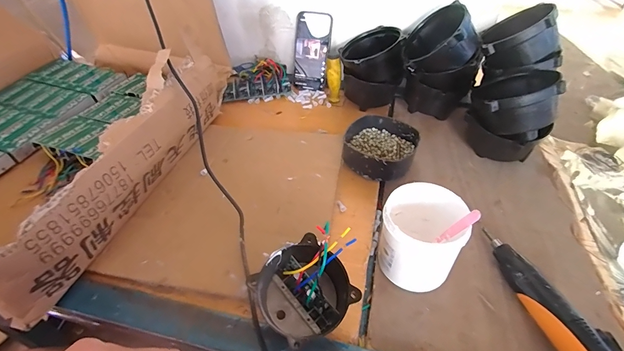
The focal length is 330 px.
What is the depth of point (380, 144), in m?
0.545
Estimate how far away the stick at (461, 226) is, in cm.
37.4
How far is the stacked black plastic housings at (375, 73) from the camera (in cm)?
69.5
